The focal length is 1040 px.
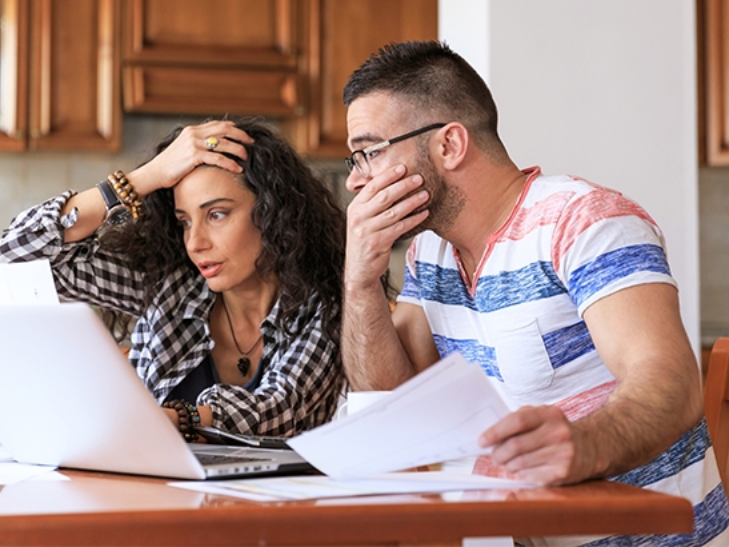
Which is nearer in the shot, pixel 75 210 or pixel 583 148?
pixel 75 210

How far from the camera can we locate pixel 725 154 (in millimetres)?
3708

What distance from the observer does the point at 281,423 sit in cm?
153

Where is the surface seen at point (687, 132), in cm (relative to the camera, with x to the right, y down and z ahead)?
(68, -30, 222)

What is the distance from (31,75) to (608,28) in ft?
8.06

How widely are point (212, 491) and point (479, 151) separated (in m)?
0.73

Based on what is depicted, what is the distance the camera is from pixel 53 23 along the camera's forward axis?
388 cm

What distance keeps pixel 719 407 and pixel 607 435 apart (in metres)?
0.55

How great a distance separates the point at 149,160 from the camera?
1.84 metres

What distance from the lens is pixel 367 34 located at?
4.17 metres

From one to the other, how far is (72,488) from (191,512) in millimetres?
195

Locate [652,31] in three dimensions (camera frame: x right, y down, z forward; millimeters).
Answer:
(603, -507, 2203)

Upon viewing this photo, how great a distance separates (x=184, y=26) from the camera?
398cm

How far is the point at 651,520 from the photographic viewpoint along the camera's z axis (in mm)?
823

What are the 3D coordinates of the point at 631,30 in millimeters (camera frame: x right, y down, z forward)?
(556, -508, 2191)

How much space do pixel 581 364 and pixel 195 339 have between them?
676mm

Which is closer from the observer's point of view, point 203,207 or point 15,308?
point 15,308

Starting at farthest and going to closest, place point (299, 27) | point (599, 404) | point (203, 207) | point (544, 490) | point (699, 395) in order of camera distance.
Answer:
1. point (299, 27)
2. point (203, 207)
3. point (599, 404)
4. point (699, 395)
5. point (544, 490)

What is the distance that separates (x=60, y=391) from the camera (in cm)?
99

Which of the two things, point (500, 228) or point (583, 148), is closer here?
point (500, 228)

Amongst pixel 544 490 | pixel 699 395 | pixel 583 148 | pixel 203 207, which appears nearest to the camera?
pixel 544 490

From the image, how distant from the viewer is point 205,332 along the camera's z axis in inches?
66.4

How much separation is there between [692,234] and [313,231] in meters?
0.87
